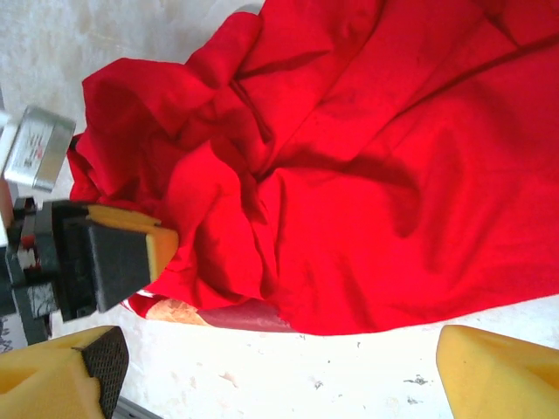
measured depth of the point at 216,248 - 26.1 centimetres
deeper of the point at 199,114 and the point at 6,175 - The point at 199,114
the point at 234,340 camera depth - 32.1 centimetres
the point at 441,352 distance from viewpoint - 9.2 centimetres
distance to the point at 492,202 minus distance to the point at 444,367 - 8.4 centimetres
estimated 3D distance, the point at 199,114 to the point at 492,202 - 21.9 centimetres
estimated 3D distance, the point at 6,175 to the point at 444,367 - 21.3 centimetres
